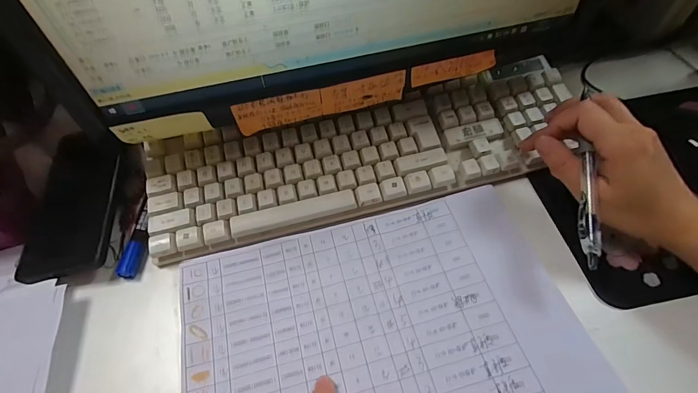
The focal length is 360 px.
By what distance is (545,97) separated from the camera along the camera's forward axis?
35.8 centimetres

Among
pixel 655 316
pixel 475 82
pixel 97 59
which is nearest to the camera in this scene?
pixel 97 59

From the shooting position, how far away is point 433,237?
1.050 feet

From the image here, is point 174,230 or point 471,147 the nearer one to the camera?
point 174,230

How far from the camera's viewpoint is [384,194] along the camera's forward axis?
0.330m

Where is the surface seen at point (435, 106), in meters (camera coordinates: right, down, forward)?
(0.086, -0.090, 0.358)

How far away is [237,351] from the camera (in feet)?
0.920

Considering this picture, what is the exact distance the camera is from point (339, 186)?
13.03 inches

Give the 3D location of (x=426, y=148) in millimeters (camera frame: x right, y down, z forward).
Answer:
(74, -46, 343)

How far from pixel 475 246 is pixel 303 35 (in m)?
0.225

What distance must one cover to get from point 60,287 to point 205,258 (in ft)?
0.386

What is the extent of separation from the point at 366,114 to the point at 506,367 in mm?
244

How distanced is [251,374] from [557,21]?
391 millimetres

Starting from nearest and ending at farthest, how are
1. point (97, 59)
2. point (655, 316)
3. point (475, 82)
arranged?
1. point (97, 59)
2. point (655, 316)
3. point (475, 82)

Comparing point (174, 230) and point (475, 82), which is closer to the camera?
point (174, 230)

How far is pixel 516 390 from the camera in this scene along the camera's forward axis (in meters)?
0.253

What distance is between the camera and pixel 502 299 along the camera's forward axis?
0.287 meters

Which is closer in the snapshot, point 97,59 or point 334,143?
point 97,59

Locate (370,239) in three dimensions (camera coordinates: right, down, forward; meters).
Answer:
(0.019, 0.038, 0.324)

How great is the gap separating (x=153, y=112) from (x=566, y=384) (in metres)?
0.370

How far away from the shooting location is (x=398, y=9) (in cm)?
27.2

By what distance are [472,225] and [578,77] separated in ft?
0.828

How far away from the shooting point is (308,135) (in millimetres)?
348
